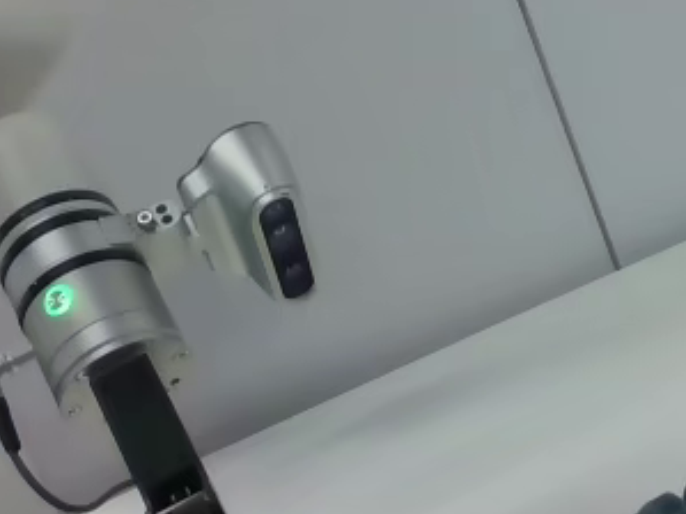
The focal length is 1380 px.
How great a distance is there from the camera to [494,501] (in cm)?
65.1

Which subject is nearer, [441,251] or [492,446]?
[492,446]

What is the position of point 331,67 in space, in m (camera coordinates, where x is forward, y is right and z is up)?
(0.860, -0.007, 0.118)

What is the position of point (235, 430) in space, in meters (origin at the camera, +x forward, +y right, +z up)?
(0.898, -0.069, -0.111)

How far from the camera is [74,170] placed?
21.48 inches

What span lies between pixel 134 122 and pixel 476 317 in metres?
0.253

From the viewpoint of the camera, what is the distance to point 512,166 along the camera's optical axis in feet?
2.927

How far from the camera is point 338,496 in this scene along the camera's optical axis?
734 mm

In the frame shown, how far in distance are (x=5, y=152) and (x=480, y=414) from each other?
0.327 meters

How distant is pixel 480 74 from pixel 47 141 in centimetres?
39.1

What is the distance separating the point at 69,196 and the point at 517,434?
28.9 centimetres

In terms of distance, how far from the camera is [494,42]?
2.865 ft

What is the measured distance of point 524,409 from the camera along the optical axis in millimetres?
741

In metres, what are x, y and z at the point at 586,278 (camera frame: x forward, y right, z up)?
(0.915, 0.161, -0.015)

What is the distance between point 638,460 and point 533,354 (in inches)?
7.56

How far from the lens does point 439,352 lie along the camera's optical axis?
892mm

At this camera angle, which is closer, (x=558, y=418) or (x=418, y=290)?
(x=558, y=418)

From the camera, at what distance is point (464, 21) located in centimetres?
86.8

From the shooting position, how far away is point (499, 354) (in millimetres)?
840

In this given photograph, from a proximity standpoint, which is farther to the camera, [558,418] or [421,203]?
[421,203]

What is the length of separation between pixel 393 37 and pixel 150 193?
179 mm
